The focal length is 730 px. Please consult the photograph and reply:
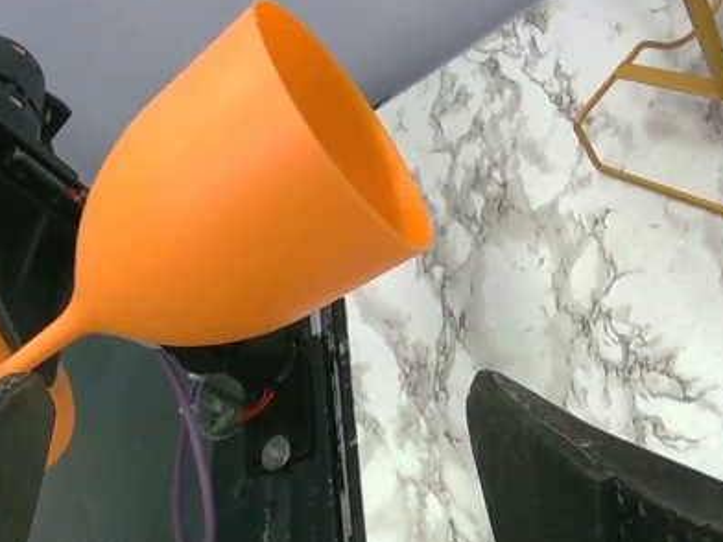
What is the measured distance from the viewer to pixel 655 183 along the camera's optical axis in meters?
0.50

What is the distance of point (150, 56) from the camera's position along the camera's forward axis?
28.26 inches

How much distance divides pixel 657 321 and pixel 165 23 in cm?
51.7

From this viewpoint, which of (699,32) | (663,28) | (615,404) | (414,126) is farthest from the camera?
(414,126)

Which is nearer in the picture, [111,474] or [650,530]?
[650,530]

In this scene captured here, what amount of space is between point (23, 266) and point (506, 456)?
23.3cm

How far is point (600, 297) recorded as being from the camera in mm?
481

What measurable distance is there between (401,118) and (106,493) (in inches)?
18.44

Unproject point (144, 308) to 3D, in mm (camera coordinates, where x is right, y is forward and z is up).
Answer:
(-63, 205, -11)

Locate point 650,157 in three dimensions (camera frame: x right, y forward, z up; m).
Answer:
(0.193, 0.512, 0.076)

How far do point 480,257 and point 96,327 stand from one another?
0.38m

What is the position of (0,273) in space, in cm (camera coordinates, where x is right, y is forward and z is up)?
(-14.3, 27.4, -0.1)

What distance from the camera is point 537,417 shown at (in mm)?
113

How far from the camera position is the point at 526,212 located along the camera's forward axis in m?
0.55

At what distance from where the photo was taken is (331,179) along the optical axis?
16.9cm

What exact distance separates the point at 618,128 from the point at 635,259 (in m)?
0.11

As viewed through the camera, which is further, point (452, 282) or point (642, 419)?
point (452, 282)

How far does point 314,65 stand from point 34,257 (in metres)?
0.15

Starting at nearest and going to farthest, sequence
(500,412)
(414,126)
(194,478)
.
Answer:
(500,412), (194,478), (414,126)

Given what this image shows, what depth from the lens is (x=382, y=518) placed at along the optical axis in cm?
49.4

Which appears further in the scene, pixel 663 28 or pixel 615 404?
pixel 663 28

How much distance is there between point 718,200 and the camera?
467 millimetres

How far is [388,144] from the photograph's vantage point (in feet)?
0.80
